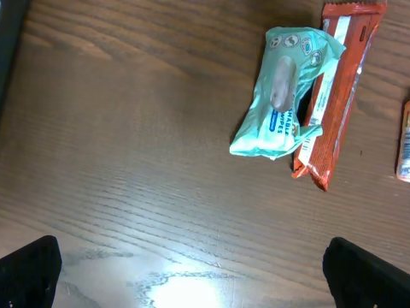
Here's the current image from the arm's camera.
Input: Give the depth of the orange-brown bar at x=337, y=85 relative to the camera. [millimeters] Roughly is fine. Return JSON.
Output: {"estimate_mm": 240}
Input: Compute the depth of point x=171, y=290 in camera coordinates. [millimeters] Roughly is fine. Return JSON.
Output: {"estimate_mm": 273}
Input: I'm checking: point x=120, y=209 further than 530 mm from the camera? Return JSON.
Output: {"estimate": false}
